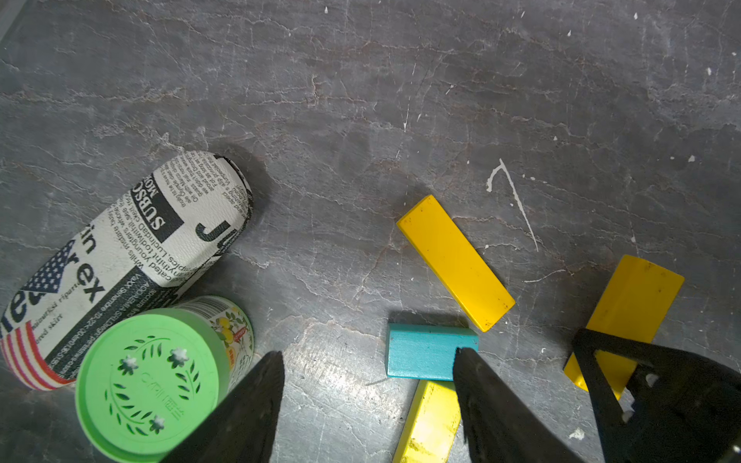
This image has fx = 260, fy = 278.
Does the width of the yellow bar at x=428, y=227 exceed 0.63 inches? Yes
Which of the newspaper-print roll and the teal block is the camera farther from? The teal block
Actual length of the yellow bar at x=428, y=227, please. 4 inches
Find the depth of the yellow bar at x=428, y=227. 7 inches
